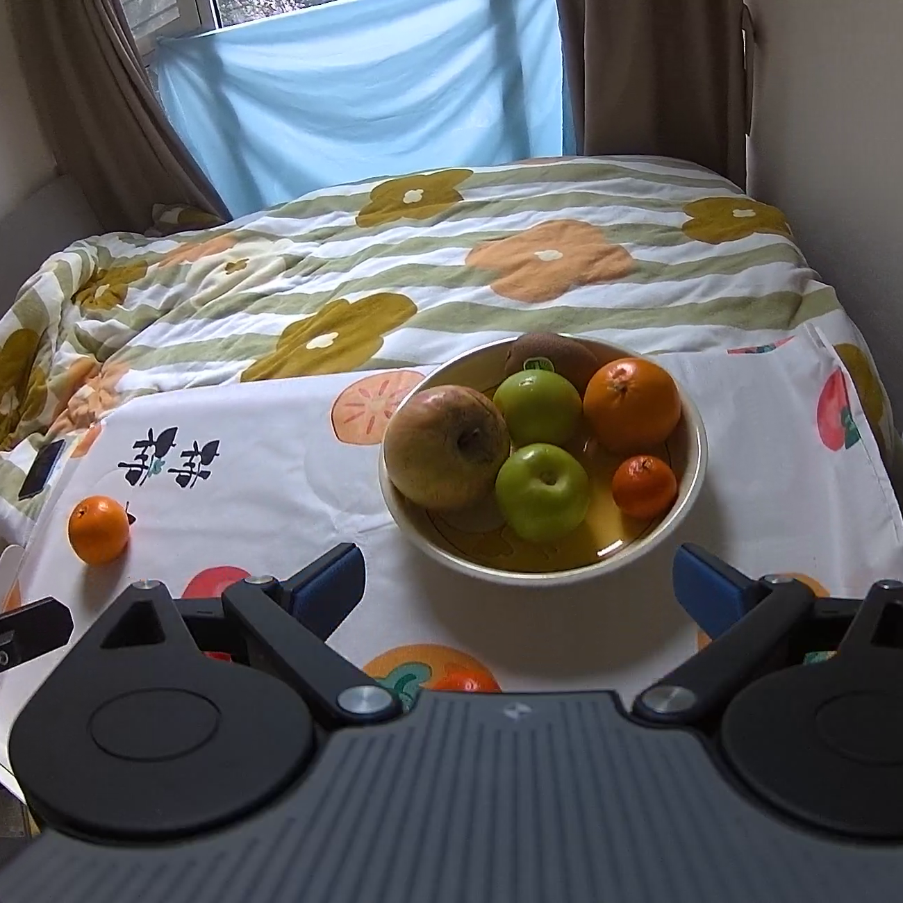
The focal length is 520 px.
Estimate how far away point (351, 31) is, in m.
1.146
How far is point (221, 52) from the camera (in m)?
1.110
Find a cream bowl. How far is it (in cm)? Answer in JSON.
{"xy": [698, 445], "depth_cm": 29.4}
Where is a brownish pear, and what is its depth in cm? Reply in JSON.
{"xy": [448, 449], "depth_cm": 27.4}
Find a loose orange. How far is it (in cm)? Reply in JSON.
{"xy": [98, 530], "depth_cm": 29.4}
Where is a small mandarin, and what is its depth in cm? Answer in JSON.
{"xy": [644, 485], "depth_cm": 28.0}
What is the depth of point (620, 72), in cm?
113.5
